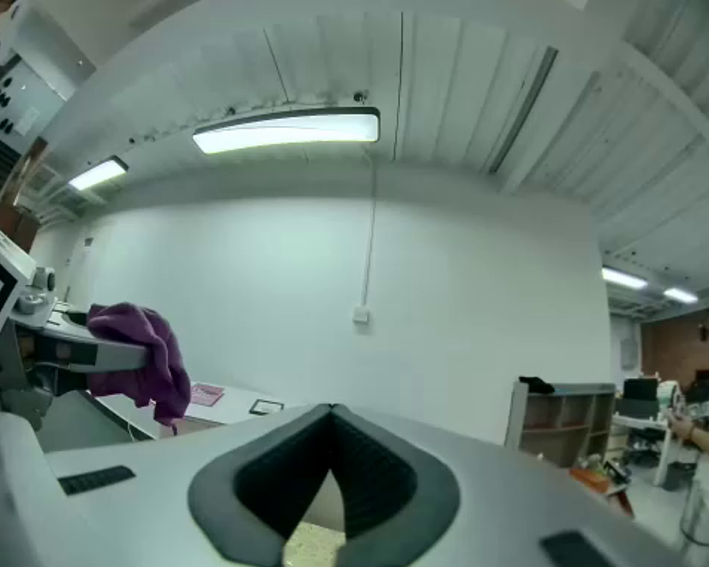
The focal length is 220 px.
Operator: Depth reading at the spot at x=474, y=285?
A. 2.00 metres
B. 1.33 metres
Robot: B. 1.33 metres
Operator: Depth reading at the spot at x=431, y=174?
A. 0.90 metres
B. 1.60 metres
Robot: B. 1.60 metres
Operator: Depth reading at the spot at x=180, y=232?
A. 4.52 metres
B. 1.64 metres
C. 3.22 metres
D. 2.30 metres
Robot: B. 1.64 metres
Operator: Depth reading at the spot at x=260, y=300?
A. 2.88 metres
B. 1.39 metres
Robot: B. 1.39 metres
Operator: Depth reading at the spot at x=360, y=137?
A. 1.12 metres
B. 0.54 metres
Robot: A. 1.12 metres
Operator: Depth reading at the spot at x=516, y=294?
A. 2.69 metres
B. 0.90 metres
C. 1.87 metres
D. 1.29 metres
Robot: D. 1.29 metres
Operator: What's the camera's distance to the spot at x=153, y=337?
A. 0.09 metres
B. 0.15 metres
C. 0.25 metres
D. 0.05 metres
Robot: B. 0.15 metres
Operator: Tell me how far it is between the spot at x=260, y=300 and the spot at x=516, y=294.
A. 1.15 metres
B. 1.65 metres
C. 2.37 metres
Robot: B. 1.65 metres
